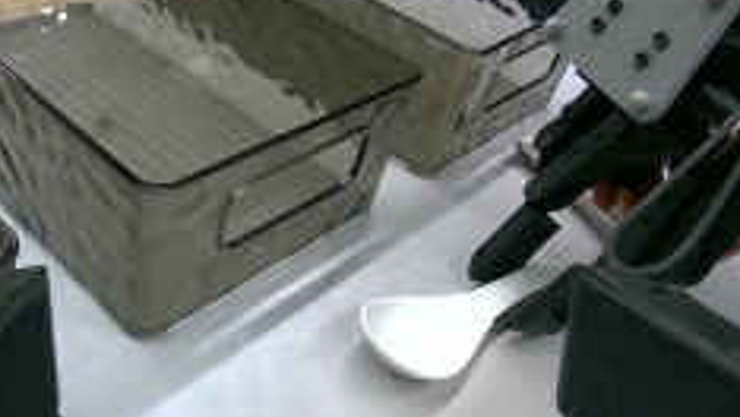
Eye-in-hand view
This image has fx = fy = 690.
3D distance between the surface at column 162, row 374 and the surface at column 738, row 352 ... 20.7 cm.
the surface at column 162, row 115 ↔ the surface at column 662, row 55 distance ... 24.4 cm.
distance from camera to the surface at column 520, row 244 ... 31.7 cm.
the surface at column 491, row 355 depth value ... 29.7 cm.
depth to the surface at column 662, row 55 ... 23.7 cm.
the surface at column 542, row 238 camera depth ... 32.0 cm.
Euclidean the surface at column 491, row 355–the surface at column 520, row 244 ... 5.2 cm.
